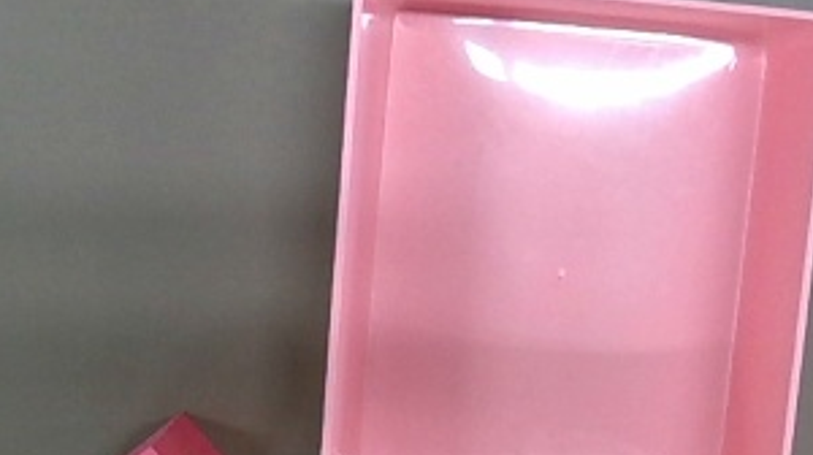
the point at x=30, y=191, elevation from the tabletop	0 centimeters
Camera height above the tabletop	61 centimeters
